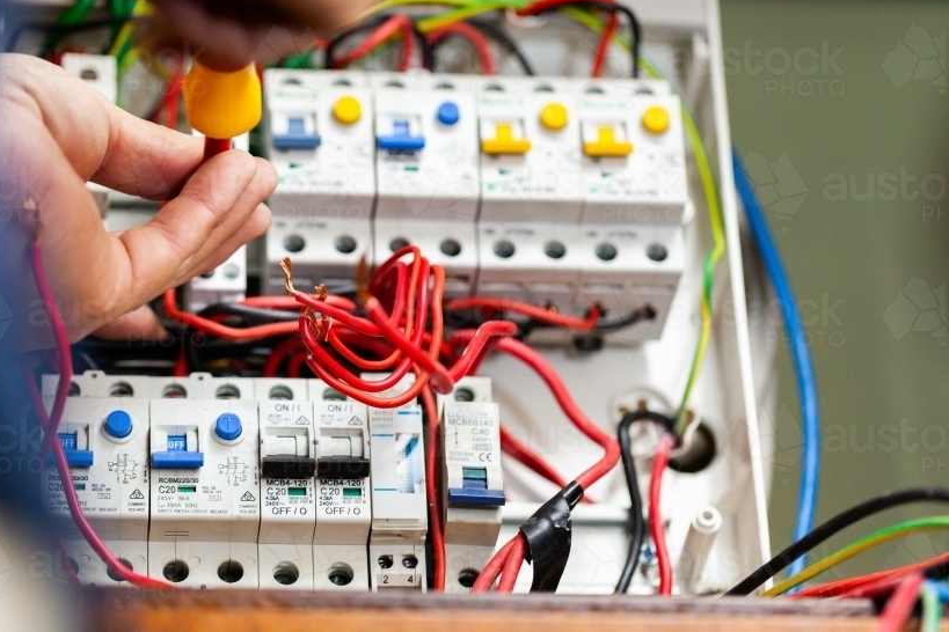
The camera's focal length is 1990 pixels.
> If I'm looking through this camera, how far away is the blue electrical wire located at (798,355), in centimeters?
Approx. 72.6 centimeters
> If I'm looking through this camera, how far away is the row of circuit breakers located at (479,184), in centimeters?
Approx. 69.4 centimeters
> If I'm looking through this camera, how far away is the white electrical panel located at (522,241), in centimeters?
Approx. 69.9 centimeters
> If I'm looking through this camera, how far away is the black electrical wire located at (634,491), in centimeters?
Approx. 65.4 centimeters
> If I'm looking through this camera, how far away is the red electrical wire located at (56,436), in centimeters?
Approx. 58.5 centimeters
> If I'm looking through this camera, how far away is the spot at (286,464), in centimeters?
Approx. 62.0 centimeters
